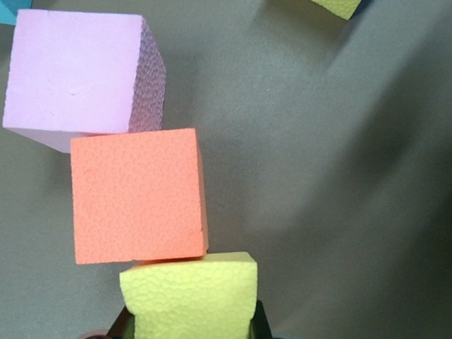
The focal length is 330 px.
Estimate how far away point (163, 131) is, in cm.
14.5
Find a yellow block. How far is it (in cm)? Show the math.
Pixel: (192, 308)
Edge pixels: (135, 331), (248, 325)
Size in the image = √((248 - 135)² + (331 - 325)²) = 113 px
Actual size ≈ 4.8 cm
Distance from the camera = focal length × actual size / size in the image = 330 × 4.8 / 113 = 14.0 cm
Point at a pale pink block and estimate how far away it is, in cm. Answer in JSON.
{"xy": [87, 76], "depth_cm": 15.4}
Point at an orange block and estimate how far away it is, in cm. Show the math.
Pixel: (139, 193)
Edge pixels: (134, 133), (142, 260)
Size in the image = √((142 - 134)² + (260 - 133)²) = 127 px
Actual size ≈ 5.6 cm
Distance from the camera = focal length × actual size / size in the image = 330 × 5.6 / 127 = 14.6 cm
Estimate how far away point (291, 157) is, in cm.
21.0
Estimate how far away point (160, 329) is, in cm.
13.6
